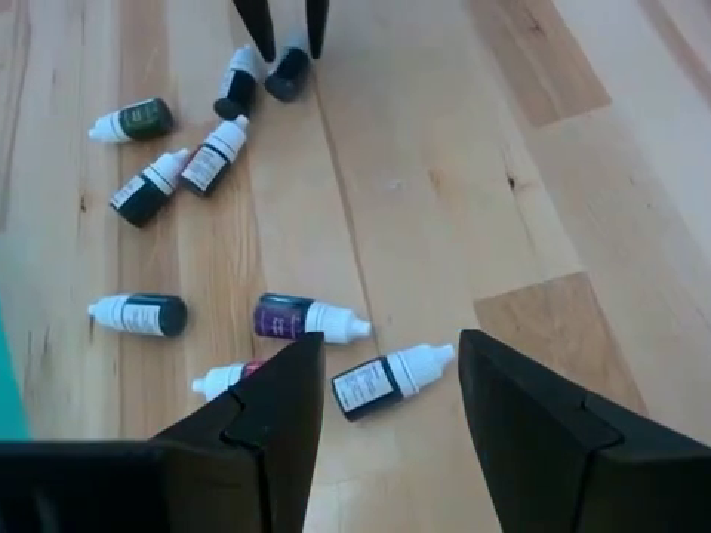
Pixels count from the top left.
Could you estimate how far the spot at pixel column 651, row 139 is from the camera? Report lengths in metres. 0.211 metres or so.
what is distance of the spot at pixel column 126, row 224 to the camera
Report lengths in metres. The depth is 0.259 metres.
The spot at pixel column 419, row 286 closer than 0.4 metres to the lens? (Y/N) Y
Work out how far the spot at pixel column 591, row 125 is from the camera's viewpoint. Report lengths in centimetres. About 22.1 centimetres.
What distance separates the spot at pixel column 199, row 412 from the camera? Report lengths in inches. Somewhere near 2.6 inches.
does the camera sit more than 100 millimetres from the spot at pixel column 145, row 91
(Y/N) Y
